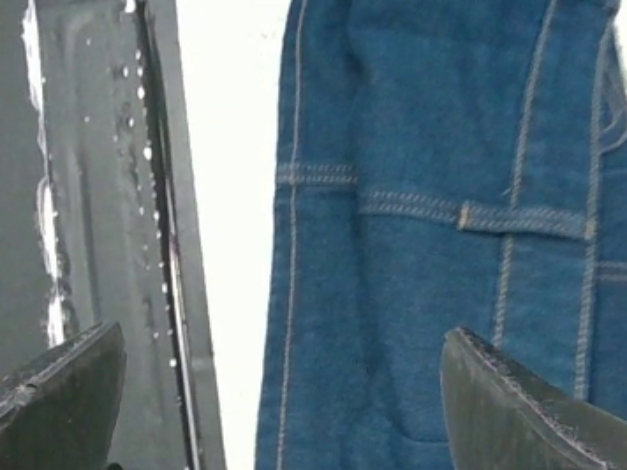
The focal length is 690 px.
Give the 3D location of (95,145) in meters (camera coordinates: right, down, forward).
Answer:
(-0.128, -0.053, 0.405)

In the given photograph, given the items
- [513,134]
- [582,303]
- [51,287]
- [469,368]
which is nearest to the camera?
[469,368]

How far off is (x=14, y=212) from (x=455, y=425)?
1.097 feet

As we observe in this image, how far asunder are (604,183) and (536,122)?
0.154 feet

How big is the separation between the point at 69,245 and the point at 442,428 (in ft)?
0.750

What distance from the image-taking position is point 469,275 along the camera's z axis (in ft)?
1.048

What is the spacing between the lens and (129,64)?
416 mm

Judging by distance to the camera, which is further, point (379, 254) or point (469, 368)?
point (379, 254)

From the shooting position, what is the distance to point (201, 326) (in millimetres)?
379

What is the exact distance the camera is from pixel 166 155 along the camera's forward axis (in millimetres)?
403

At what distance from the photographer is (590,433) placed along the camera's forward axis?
0.286 ft

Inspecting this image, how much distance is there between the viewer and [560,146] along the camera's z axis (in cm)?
33.4

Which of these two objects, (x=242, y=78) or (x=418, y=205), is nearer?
(x=418, y=205)

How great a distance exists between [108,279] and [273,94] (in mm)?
142

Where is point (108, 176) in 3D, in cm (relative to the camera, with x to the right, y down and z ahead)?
(-11.9, -3.4, 40.0)

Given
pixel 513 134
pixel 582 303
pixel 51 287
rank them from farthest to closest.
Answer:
pixel 51 287 → pixel 513 134 → pixel 582 303

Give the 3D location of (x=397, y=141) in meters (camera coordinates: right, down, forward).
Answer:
(0.040, -0.045, 0.336)

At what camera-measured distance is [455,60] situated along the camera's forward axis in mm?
347

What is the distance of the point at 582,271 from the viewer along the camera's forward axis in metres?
0.310

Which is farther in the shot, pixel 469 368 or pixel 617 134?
pixel 617 134

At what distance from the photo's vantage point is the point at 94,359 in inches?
5.03

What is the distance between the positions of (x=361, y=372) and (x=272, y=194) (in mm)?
111
